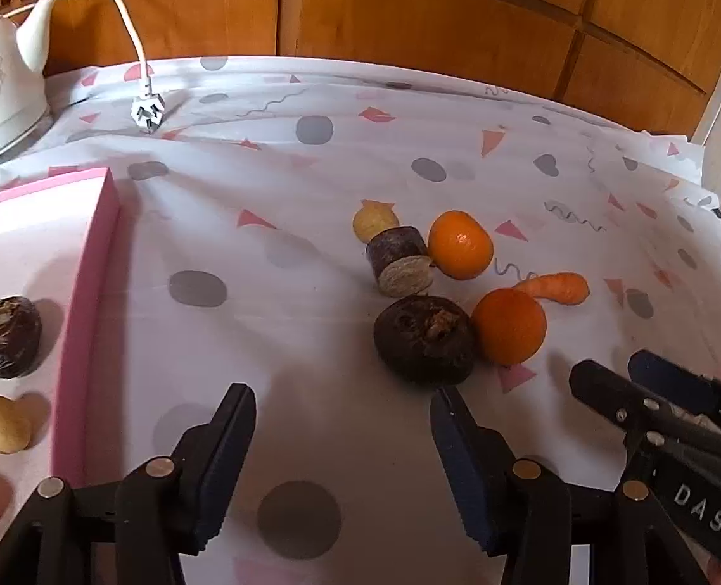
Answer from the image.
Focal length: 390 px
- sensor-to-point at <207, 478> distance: 73 mm
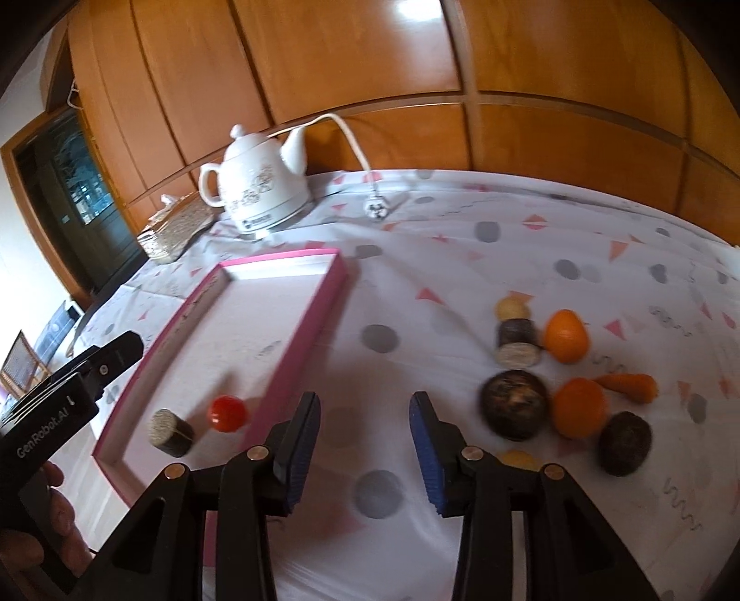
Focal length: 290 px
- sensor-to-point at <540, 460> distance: 129 mm
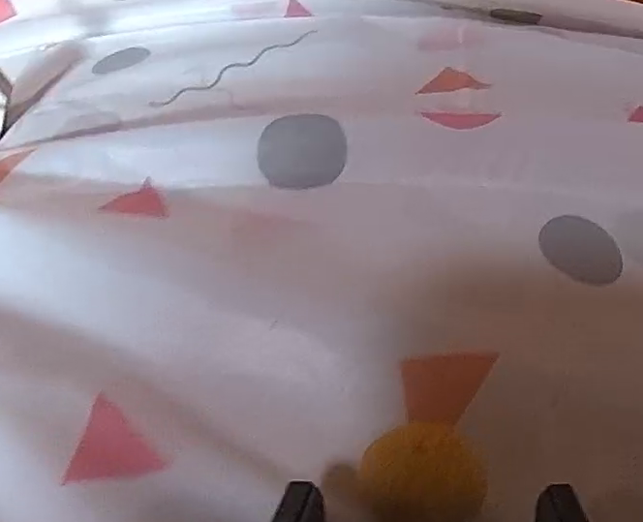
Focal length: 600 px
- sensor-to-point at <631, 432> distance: 136 mm
